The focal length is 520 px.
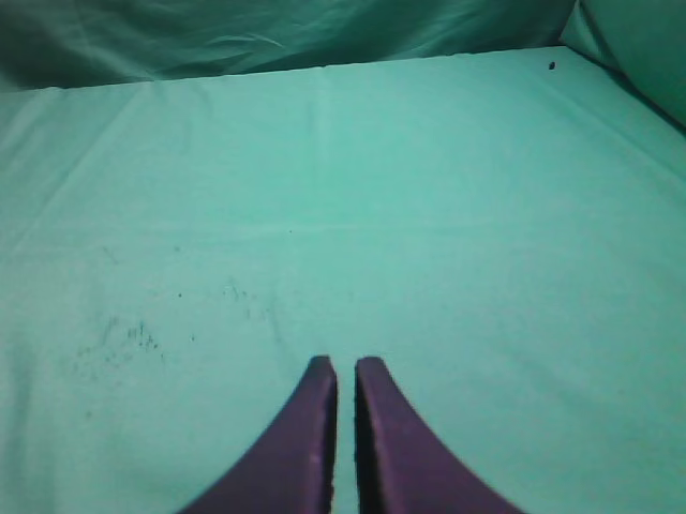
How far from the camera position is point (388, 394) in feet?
0.313

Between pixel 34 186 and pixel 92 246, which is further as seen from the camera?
pixel 34 186

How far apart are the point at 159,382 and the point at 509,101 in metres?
0.432

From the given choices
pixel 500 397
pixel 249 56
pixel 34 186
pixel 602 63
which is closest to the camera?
pixel 500 397

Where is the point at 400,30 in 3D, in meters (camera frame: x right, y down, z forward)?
(0.070, -0.264, 0.671)

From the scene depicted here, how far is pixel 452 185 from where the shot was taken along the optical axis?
43.6 cm

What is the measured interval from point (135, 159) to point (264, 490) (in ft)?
1.673

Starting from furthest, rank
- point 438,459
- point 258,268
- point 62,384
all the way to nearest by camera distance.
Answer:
point 258,268 → point 62,384 → point 438,459

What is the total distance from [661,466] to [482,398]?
82 millimetres

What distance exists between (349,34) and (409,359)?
506mm

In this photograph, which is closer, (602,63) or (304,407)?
(304,407)

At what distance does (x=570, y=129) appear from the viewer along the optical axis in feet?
1.598

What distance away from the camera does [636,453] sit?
0.244 meters

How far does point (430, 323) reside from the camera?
1.041ft

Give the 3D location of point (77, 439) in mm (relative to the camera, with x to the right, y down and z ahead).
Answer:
(-139, 104, 275)

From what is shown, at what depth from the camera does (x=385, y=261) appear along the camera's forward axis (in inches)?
14.43

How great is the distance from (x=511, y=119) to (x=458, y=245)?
0.205 metres

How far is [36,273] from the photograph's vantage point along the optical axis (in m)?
0.391

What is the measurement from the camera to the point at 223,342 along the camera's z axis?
1.052 ft

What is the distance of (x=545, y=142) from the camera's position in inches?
18.64

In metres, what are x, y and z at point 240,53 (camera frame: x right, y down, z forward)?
(-0.141, -0.250, 0.712)

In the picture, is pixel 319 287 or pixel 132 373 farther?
pixel 319 287

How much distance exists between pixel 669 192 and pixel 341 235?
24.8 centimetres
